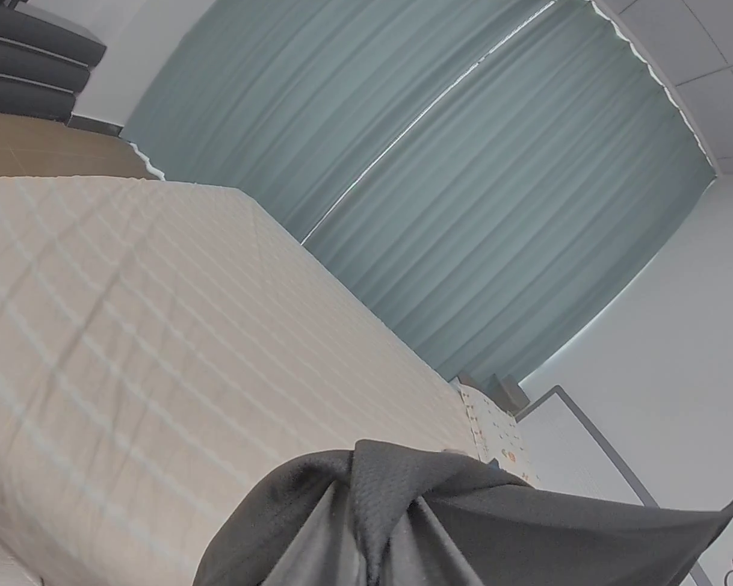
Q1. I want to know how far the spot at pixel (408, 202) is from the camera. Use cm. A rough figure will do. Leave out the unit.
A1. 176

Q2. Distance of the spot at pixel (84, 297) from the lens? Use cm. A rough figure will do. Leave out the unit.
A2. 39

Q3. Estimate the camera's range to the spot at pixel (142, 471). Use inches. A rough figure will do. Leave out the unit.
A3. 11

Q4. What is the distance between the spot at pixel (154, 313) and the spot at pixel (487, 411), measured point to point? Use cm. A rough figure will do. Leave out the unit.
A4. 144

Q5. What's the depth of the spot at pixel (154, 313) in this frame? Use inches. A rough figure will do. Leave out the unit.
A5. 20

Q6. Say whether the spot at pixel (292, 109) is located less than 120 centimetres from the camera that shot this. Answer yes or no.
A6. no

